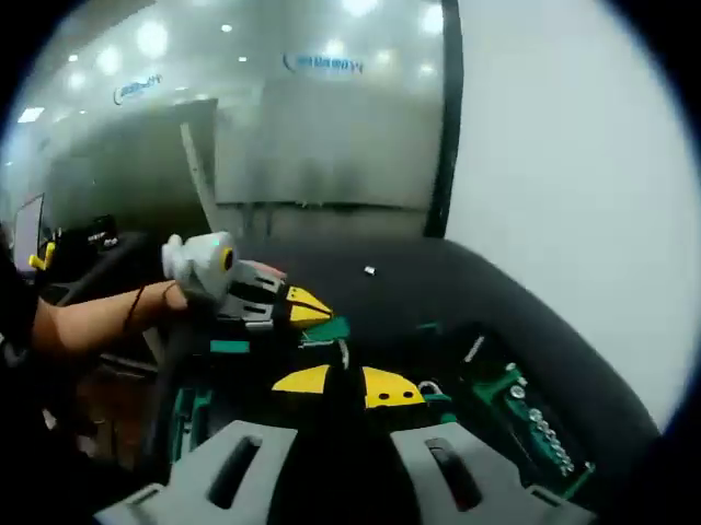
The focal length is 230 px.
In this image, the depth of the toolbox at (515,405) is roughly 142 millimeters.
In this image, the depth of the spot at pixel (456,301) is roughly 365 millimeters.
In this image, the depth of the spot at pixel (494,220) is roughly 536 millimeters.
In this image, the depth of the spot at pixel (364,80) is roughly 536 millimeters.
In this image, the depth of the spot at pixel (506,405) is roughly 144 millimeters.
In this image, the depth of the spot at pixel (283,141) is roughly 585 millimeters.
